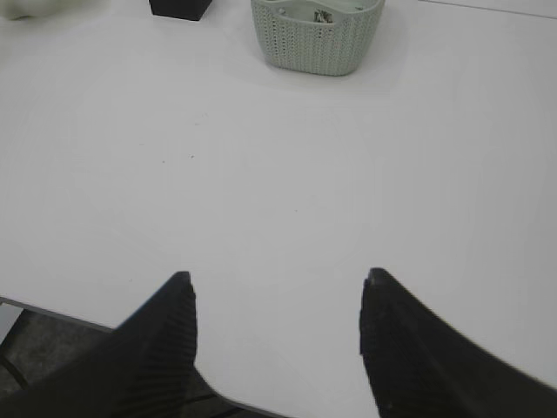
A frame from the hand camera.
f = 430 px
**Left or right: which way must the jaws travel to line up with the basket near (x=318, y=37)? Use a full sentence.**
To bring the tool in line with the basket, nudge it right.

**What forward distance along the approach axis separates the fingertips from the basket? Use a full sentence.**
For the fingertips to be even with the basket, the arm must advance 0.407 meters.

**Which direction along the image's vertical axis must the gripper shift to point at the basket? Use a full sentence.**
In the gripper's camera frame, the direction toward the basket is up.

